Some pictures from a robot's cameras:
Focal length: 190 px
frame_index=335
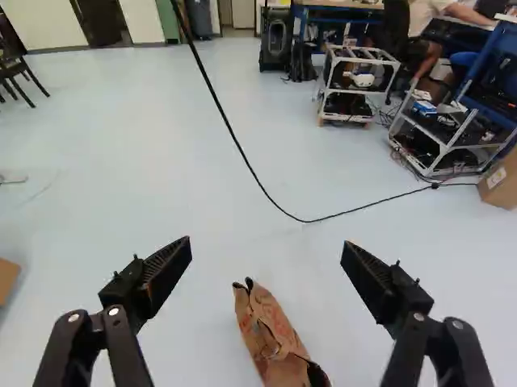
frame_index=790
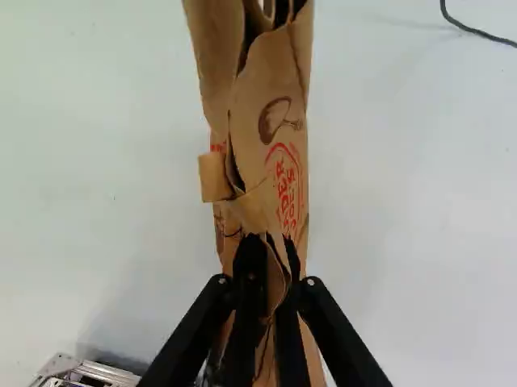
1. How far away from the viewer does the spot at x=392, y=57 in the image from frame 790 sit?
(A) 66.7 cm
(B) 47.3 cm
B
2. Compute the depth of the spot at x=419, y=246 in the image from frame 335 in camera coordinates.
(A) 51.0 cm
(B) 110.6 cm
B
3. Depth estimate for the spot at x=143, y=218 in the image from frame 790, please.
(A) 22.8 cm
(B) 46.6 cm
B
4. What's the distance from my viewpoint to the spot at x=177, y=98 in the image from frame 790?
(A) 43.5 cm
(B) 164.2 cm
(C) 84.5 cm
A
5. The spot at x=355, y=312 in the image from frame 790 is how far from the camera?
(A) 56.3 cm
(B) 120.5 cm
A
